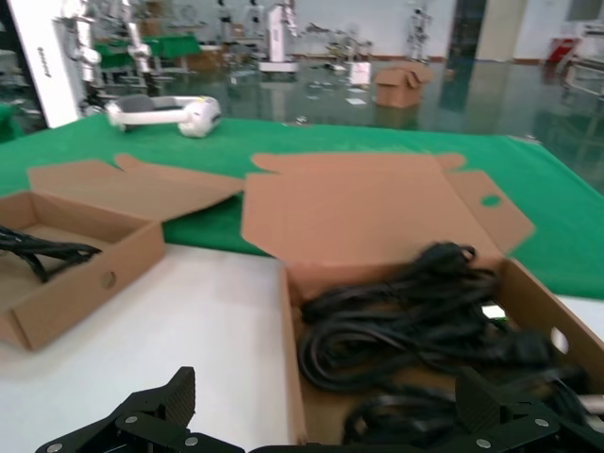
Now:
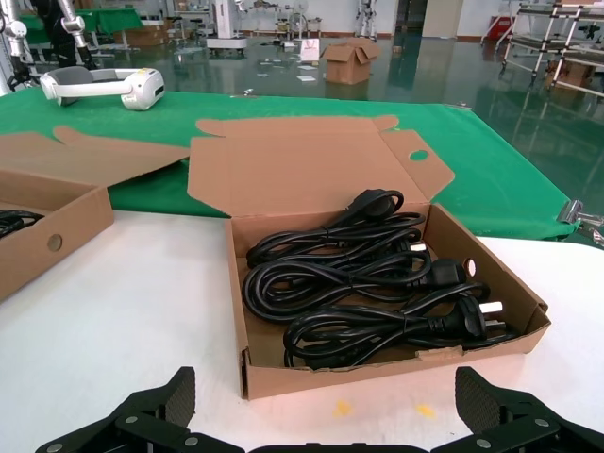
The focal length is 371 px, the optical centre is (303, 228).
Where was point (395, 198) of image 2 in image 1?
[468, 254]
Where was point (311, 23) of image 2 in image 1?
[362, 46]
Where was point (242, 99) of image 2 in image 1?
[295, 127]
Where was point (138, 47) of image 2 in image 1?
[196, 70]
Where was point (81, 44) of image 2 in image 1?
[145, 70]
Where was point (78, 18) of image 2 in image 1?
[144, 45]
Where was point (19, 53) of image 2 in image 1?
[90, 78]
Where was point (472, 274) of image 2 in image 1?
[561, 349]
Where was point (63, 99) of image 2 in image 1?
[126, 126]
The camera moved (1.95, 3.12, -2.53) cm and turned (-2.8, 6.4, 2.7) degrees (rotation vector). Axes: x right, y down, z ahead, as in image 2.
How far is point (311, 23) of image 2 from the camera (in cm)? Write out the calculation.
Same point in image 1: (362, 46)
Lens distortion: small
Corrected for the turn = (362, 46) rotated by (2.8, -6.4, -2.7) degrees = (312, 23)
Disparity in x = 312 - 311 = 1 px, too small to triangulate
Depth: about 537.2 cm
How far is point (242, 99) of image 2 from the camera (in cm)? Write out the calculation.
Same point in image 1: (295, 127)
Lens distortion: small
Corrected for the turn = (295, 127) rotated by (2.8, -6.4, -2.7) degrees = (248, 108)
Disparity in y = 108 - 99 = 9 px, too small to triangulate
Depth: about 90.2 cm
